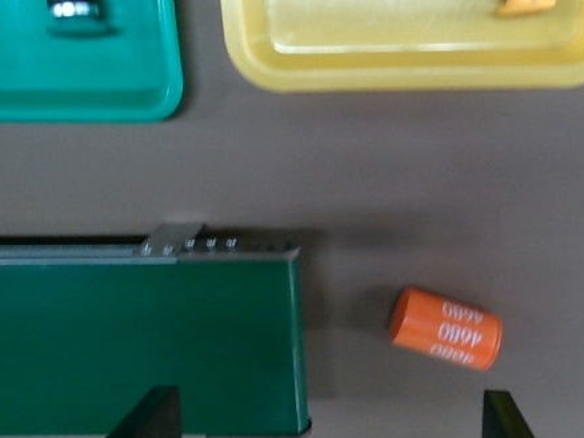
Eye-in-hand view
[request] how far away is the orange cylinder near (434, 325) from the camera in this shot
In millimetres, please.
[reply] 401
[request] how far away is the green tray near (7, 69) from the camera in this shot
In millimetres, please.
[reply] 374
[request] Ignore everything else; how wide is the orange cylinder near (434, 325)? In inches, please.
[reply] 1.8
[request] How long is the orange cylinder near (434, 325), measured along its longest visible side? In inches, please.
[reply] 3.5
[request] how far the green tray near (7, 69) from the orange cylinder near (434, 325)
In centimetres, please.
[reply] 37.0
